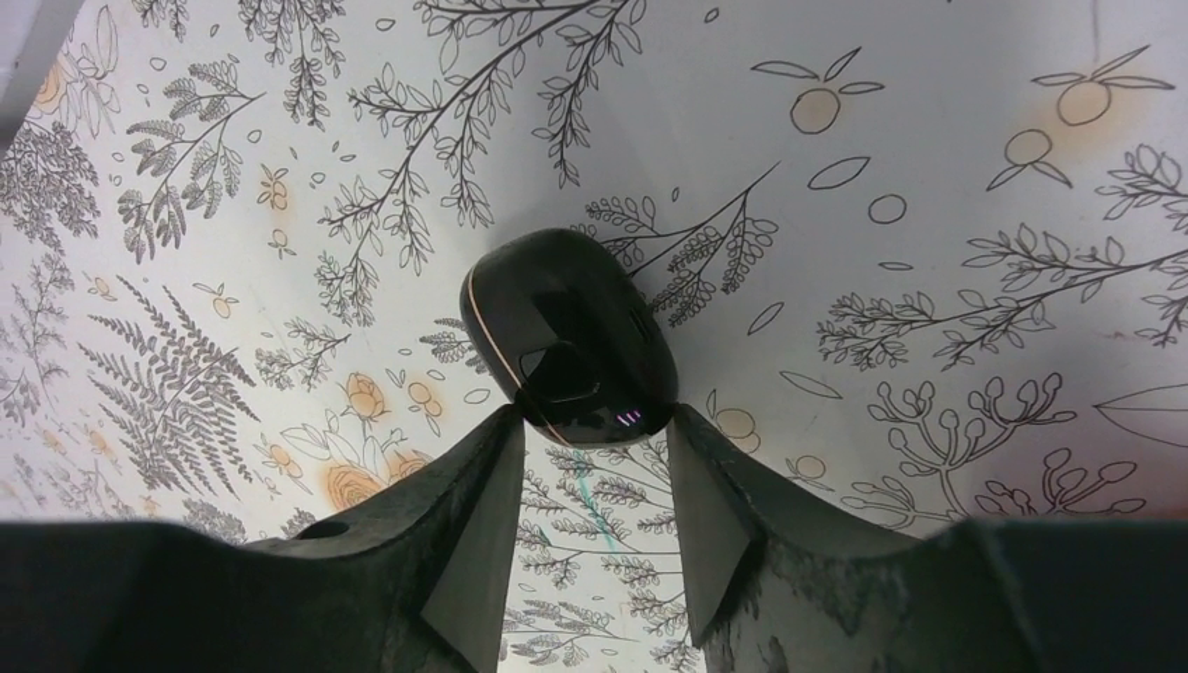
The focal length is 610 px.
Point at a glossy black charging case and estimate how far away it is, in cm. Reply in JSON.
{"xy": [566, 337], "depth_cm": 12.9}
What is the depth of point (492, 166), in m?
0.144
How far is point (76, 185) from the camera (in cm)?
22.0
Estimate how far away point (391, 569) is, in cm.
5.3
